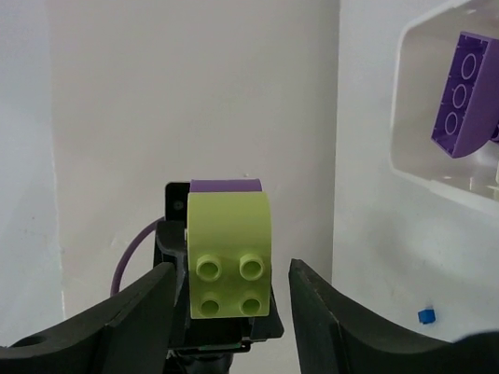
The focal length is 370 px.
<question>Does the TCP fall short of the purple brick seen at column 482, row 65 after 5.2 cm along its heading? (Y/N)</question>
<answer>Y</answer>
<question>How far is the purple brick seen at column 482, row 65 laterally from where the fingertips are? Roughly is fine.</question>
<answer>right: 13 cm</answer>
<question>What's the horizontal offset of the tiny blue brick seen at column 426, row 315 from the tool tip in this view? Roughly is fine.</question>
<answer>right: 16 cm</answer>
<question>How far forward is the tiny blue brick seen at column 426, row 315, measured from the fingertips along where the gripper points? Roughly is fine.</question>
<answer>6 cm</answer>
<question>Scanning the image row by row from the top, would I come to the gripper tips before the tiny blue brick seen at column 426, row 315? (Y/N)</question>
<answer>Y</answer>
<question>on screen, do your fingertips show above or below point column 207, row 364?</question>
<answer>above</answer>
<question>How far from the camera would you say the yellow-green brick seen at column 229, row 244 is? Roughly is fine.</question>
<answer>14 cm</answer>
